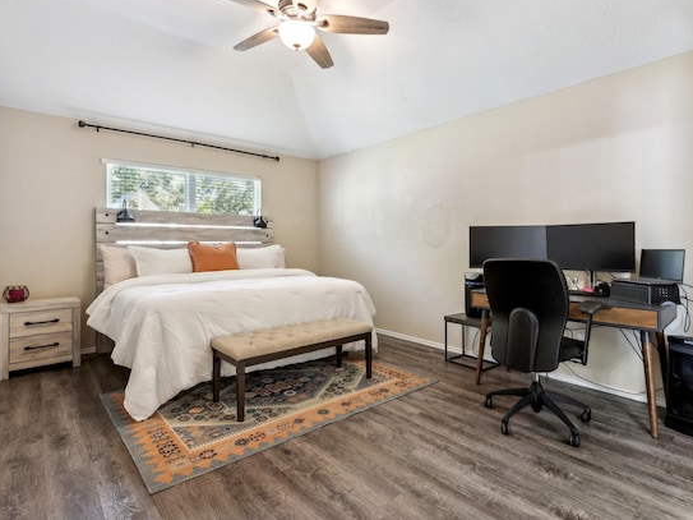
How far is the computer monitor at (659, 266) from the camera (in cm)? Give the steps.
Endpoints: (639, 267), (684, 267)
Real span ≈ 29.5 cm
Apparent span = 684 − 639 = 45 px
Focal length ≈ 400 px
Depth = focal length × real span / apparent span = 400 × 29.5 / 45 = 262.2 cm
